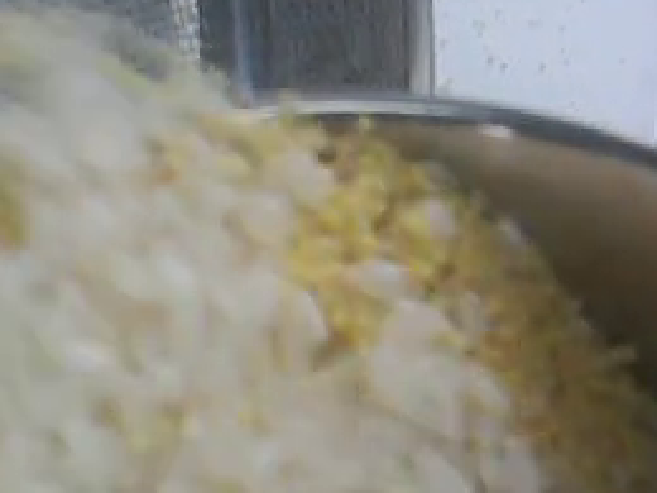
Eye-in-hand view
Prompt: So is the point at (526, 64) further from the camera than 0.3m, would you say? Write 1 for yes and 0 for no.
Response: 1

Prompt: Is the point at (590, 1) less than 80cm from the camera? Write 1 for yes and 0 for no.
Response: 1

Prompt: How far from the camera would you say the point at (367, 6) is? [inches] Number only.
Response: 9.7

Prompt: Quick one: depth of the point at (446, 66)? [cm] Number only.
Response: 35.9

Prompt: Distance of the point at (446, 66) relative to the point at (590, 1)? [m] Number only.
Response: 0.108

